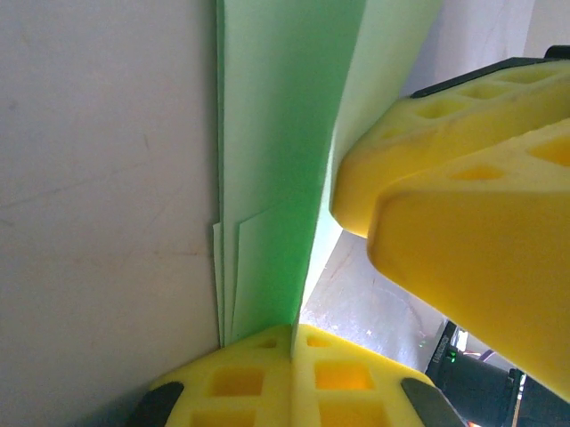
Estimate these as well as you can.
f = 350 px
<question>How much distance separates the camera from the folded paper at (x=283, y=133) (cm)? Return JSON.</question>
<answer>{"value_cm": 7.3}</answer>
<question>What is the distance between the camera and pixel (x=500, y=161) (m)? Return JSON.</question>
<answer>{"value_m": 0.052}</answer>
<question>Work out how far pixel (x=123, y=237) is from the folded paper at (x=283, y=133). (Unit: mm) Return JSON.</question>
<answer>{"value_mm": 37}</answer>
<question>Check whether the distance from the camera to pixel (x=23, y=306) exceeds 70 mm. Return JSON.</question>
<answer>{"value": false}</answer>
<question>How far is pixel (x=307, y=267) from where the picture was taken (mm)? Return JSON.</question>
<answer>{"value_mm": 88}</answer>
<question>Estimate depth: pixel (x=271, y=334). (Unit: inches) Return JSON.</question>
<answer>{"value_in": 3.3}</answer>
